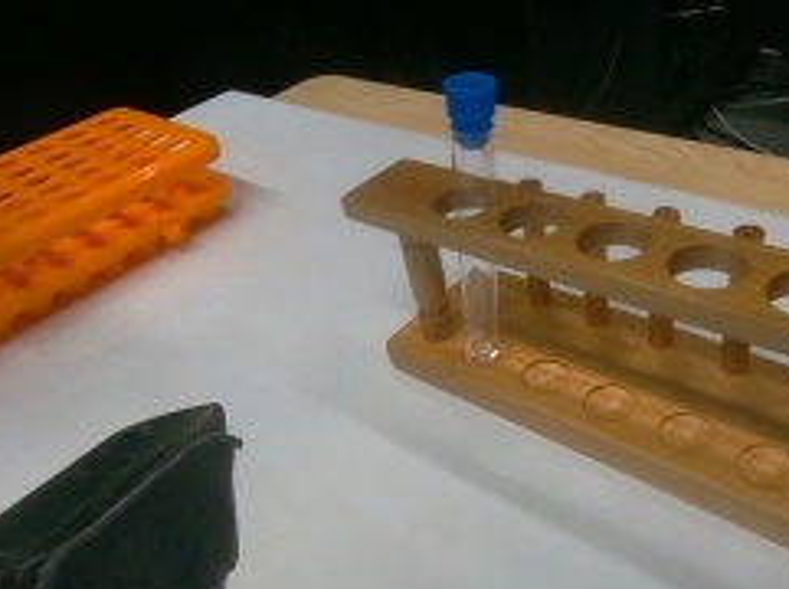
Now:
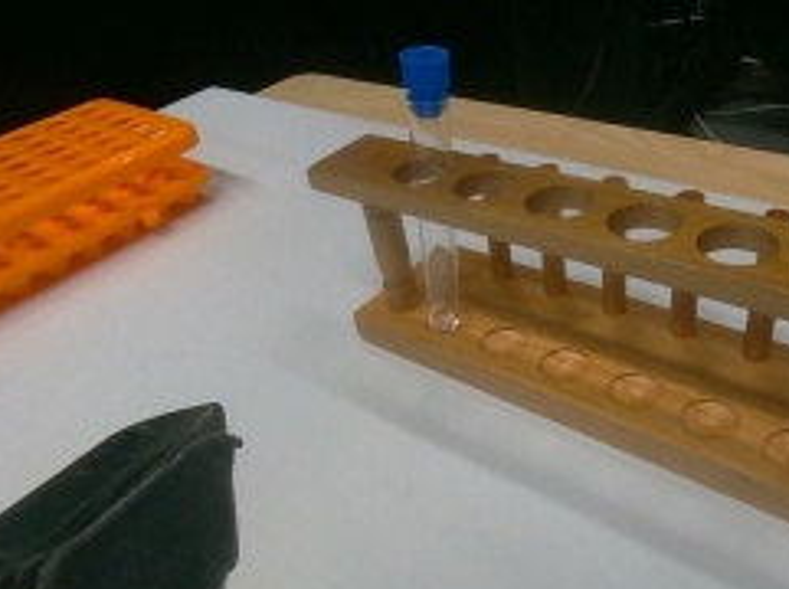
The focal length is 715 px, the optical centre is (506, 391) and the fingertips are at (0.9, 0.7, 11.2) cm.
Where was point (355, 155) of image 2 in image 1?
[391, 183]
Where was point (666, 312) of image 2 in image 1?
[716, 346]
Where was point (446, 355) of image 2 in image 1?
[485, 388]
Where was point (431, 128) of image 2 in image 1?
[475, 158]
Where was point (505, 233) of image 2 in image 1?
[556, 275]
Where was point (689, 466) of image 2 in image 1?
[747, 517]
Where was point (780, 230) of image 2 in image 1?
out of view
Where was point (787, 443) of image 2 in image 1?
out of view
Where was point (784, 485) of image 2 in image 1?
out of view
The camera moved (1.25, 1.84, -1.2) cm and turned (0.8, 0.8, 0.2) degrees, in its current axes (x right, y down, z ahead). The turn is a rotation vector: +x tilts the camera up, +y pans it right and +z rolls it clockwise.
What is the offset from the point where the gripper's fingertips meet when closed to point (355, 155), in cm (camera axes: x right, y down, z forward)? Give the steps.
Same point in image 1: (391, 183)
Lens distortion: small
With the camera's turn undone = (391, 183) rotated by (-0.8, -0.8, -0.2) degrees = (381, 194)
Parallax in y = 194 - 155 = 39 px
Pixels from centre = 194 - 391 = -197 px
Depth = (focal length * move down - pixels from centre * move ahead) / parallax = (715 * 1.84 - (-197) * (-1.2)) / 39 = (1315.6 - 236.4) / 39 = 1079.2 / 39 = 27.7 cm
Right of the camera = (x - centre x) * depth / focal length = (355 - 506) * 27.7 / 715 = -5.8 cm
Down from the camera = (y - centre y) * depth / focal length = (155 - 391) * 27.7 / 715 = -9.1 cm
From the fingertips = (right, down, depth) - fingertips = (-5.8, -9.1, 27.7) - (0.9, 0.7, 11.2) = (-6.7, -9.8, 16.5) cm
Between the fingers? no
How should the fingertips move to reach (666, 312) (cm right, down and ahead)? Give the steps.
Same point in image 1: (716, 346)
Lens distortion: small
With the camera's turn undone = (716, 346) rotated by (-0.8, -0.8, -0.2) degrees = (705, 355)
Parallax in y = 355 - 312 = 43 px
Pixels from centre = 355 - 391 = -36 px
Depth = (focal length * move down - pixels from centre * move ahead) / parallax = (715 * 1.84 - (-36) * (-1.2)) / 43 = (1315.6 - 43.2) / 43 = 1272.4 / 43 = 29.6 cm
Right of the camera = (x - centre x) * depth / focal length = (666 - 506) * 29.6 / 715 = 6.6 cm
Down from the camera = (y - centre y) * depth / focal length = (312 - 391) * 29.6 / 715 = -3.3 cm
From the fingertips = (right, down, depth) - fingertips = (6.6, -3.3, 29.6) - (0.9, 0.7, 11.2) = (5.7, -4.0, 18.4) cm
Between the fingers? no
